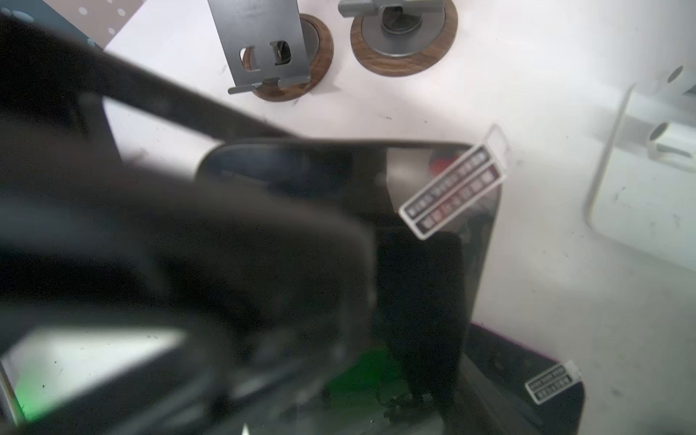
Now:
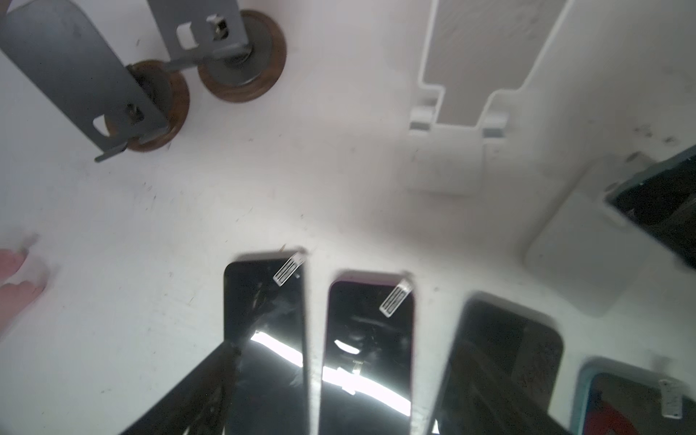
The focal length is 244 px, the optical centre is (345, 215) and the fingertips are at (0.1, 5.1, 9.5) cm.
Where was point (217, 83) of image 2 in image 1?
[369, 49]
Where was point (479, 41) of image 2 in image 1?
out of view
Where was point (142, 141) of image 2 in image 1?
[280, 86]
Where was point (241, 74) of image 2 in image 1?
[398, 46]
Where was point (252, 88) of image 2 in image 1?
[407, 62]
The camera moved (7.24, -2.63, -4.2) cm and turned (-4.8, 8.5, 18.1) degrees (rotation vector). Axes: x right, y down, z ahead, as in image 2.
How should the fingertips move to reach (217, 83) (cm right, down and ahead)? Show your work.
In image 1: (369, 49)
Lens distortion: small
With the camera's turn undone = (369, 49) rotated by (4.8, -8.5, -18.1) degrees = (273, 22)
Parallax in y = 22 - 83 = -61 px
Pixels from centre = 22 - 215 = -193 px
Depth = (focal length * move down - pixels from centre * move ahead) / parallax = (244 * (-2.63) - (-193) * (-4.2)) / (-61) = (-641.72 - 810.6) / (-61) = -1452.32 / (-61) = 23.8 cm
Right of the camera ~ -12.6 cm
Down from the camera ~ -12.0 cm
From the fingertips = (right, down, depth) - fingertips = (-12.6, -12.0, 23.8) - (0.1, 5.1, 9.5) = (-12.7, -17.1, 14.3) cm
Between the fingers? no
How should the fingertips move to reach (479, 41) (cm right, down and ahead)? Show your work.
In image 1: out of view, so can't triangulate
Depth by eye ~ 13.7 cm
Right of the camera ~ 7.5 cm
Down from the camera ~ -9.1 cm
From the fingertips = (right, down, depth) - fingertips = (7.5, -9.1, 13.7) - (0.1, 5.1, 9.5) = (7.4, -14.2, 4.2) cm
Between the fingers? no
